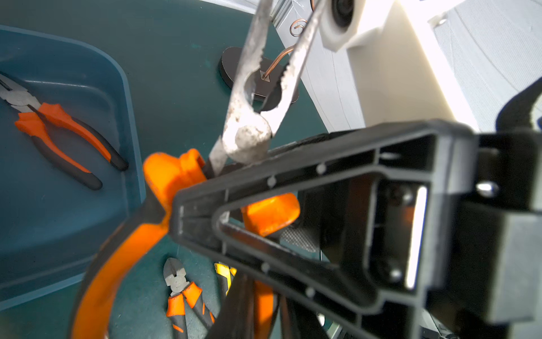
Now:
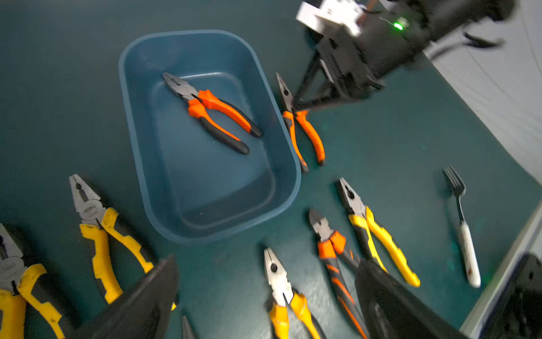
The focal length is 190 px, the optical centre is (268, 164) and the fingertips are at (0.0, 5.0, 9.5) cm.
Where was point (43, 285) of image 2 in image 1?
out of view
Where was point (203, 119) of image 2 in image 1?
[37, 139]
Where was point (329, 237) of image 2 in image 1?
[182, 291]
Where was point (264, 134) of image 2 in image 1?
[128, 168]
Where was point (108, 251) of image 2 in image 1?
out of view
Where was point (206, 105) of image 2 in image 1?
[49, 122]
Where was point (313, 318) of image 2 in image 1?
out of view
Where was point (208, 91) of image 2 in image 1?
[57, 106]
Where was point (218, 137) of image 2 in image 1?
[56, 164]
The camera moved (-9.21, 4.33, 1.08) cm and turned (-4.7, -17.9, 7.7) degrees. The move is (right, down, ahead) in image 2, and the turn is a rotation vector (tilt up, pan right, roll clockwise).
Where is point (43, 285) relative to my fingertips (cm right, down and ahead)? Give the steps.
In image 1: out of view, so can't triangulate
Depth by eye ≈ 18.1 cm
Right of the camera ≈ -21.5 cm
Down from the camera ≈ 10.8 cm
Offset = (right, down, depth) - fingertips = (-21.5, 10.8, 18.1) - (0.0, 5.0, 9.5) = (-21.5, 5.8, 8.6) cm
Between the fingers? no
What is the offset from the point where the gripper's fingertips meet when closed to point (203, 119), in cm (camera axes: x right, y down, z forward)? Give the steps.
In image 1: (37, 139)
Lens distortion: small
Without the rotation = (37, 139) rotated by (4.7, 17.9, -7.7) degrees = (143, 152)
Shift in x = 143 - 203 = -60 px
Pixels from centre = 143 - 268 = -125 px
Depth = (focal length × move right - pixels from centre × move ahead) / shift = (190 × (-9.21) - (-125) × 1.08) / (-60) = (-1749.9 - (-135)) / (-60) = -1614.9 / (-60) = 26.9 cm
Right of the camera ≈ -9.1 cm
Down from the camera ≈ -6.0 cm
Offset = (right, down, depth) - fingertips = (-9.1, -6.0, 26.9) - (0.0, 5.0, 9.5) = (-9.1, -11.0, 17.4) cm
Between the fingers? no
